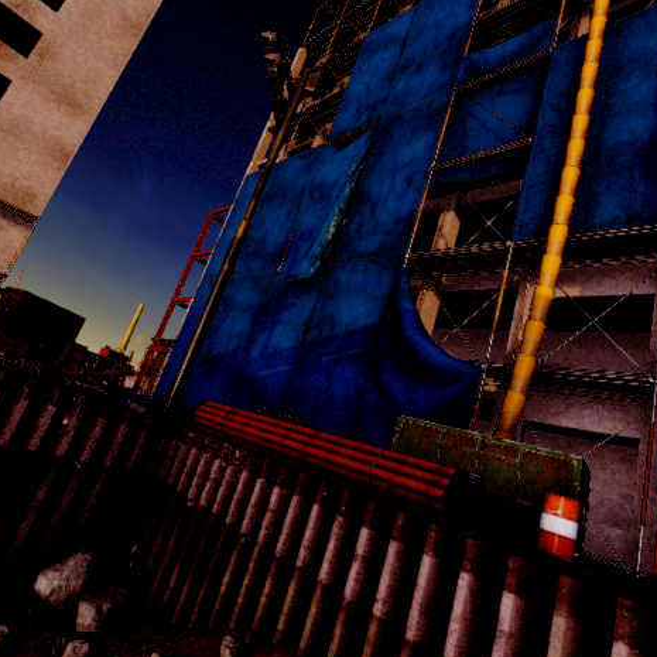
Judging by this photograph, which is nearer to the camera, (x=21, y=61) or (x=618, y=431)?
(x=618, y=431)

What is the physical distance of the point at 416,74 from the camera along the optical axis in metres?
21.1

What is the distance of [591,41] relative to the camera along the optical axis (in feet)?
45.8

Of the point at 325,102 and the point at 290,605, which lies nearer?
the point at 290,605

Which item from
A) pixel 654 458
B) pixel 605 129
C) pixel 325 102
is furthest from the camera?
pixel 325 102

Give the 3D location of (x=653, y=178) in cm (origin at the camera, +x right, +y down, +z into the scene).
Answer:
(843, -390, 1150)

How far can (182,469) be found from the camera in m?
10.0

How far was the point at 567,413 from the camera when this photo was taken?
12.6 metres

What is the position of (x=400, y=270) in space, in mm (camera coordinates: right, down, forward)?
(2659, -2154, 16520)

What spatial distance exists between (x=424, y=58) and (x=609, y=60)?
954cm

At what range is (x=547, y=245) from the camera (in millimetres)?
12070

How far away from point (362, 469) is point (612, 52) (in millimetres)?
15478

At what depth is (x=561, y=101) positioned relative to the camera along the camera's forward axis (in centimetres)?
1454

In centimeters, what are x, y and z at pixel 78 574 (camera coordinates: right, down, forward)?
(-462, 453, 857)

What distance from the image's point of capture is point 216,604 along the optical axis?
24.7 feet

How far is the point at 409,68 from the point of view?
21.8 m

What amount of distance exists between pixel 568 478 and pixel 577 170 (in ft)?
29.2

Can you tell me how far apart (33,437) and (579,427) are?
12.9 m

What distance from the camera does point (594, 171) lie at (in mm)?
12738

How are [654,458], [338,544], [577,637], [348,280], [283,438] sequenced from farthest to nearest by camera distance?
[348,280] > [654,458] > [283,438] > [338,544] > [577,637]

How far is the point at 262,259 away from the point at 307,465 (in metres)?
17.7

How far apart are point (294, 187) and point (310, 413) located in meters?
13.7

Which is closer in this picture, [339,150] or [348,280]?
[348,280]
